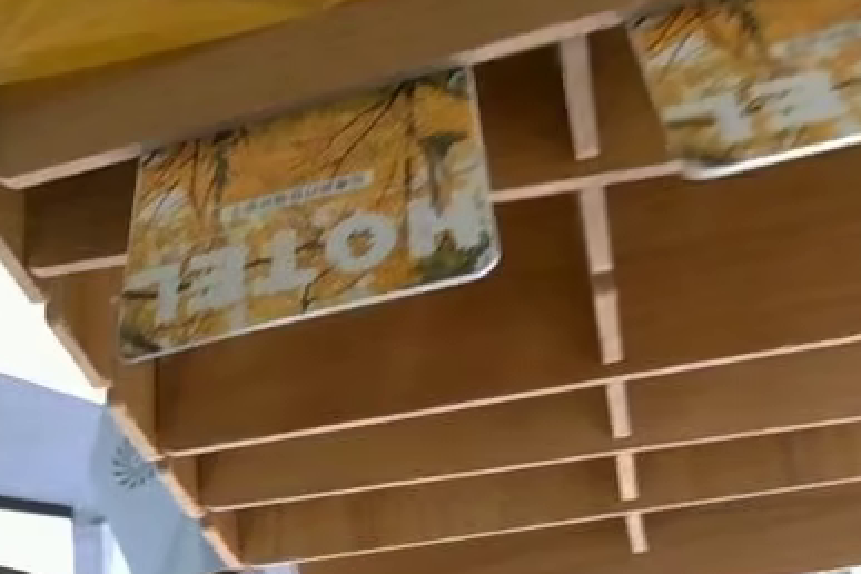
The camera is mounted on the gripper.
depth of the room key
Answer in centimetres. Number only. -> 13.8
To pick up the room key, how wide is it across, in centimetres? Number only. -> 5.5
